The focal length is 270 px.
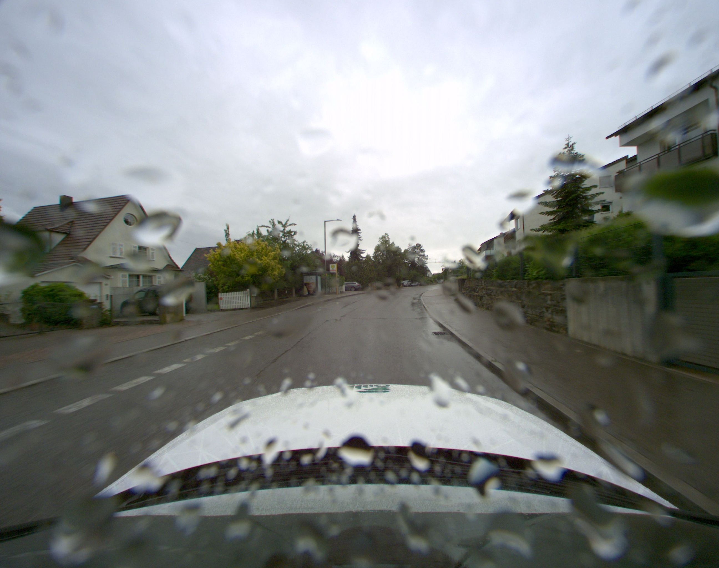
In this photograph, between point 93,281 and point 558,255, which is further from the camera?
point 93,281

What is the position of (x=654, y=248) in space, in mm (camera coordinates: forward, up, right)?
(4415, 555, 4763)

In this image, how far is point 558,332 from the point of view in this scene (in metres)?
6.90

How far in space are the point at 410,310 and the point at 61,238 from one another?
29.4 meters

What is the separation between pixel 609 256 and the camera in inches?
214

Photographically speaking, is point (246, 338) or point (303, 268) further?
point (303, 268)

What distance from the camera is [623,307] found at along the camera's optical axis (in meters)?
4.97

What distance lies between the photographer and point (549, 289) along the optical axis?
783 cm

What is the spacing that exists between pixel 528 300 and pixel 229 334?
946 cm

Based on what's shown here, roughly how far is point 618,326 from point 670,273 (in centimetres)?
132

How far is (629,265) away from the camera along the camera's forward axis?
16.9ft

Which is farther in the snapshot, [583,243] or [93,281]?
[93,281]

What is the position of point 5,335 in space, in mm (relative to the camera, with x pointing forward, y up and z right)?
(8709, -1694, -11625)

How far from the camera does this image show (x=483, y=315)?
10662 millimetres

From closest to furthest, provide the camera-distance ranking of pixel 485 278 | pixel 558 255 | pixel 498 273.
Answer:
pixel 558 255 < pixel 498 273 < pixel 485 278

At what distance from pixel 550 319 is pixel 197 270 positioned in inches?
1567

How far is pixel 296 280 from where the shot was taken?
23516mm

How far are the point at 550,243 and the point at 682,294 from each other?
8052 mm

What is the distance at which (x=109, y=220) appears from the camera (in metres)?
22.9

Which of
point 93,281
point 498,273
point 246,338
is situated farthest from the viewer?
point 93,281

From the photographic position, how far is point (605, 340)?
5.40m

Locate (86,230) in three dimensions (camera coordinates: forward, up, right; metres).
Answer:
(22.55, 4.26, -23.33)

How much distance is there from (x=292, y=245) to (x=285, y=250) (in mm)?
776
